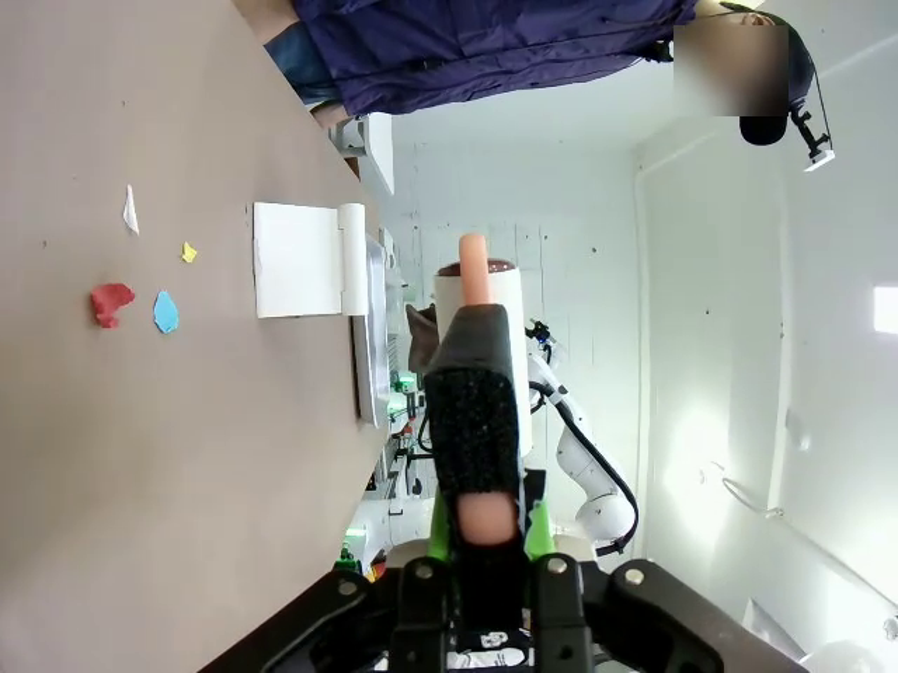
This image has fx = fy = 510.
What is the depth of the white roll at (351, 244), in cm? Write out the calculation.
True span: about 10.6 cm
Endpoints: (350, 203), (355, 314)
Span in pixels = sqrt((355 - 350)^2 + (314 - 203)^2) = 111 px
Distance = focal length * true span / span in pixels = 510 * 10.6 / 111 = 48.7 cm
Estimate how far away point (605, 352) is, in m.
4.19
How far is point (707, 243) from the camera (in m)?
3.01
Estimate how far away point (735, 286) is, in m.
2.71
